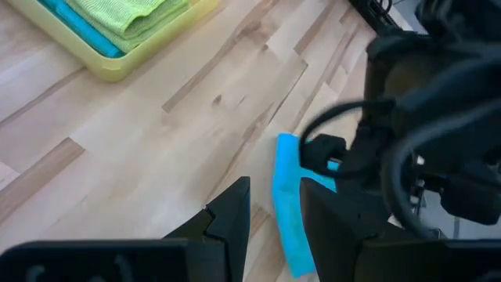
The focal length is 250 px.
the lime green towel near (127, 19) lateral side relative to the gripper = left
the teal towel near (77, 23) lateral side relative to the gripper = left
the teal towel near (77, 23) depth along approach from the gripper tips (cm) = 19.6
gripper-frame up/down to the lime green towel near (127, 19) (cm; use signs: + is down) = -8.8
the teal towel near (77, 23) up/down offset (gripper frame) (cm; positive means down) = -8.4
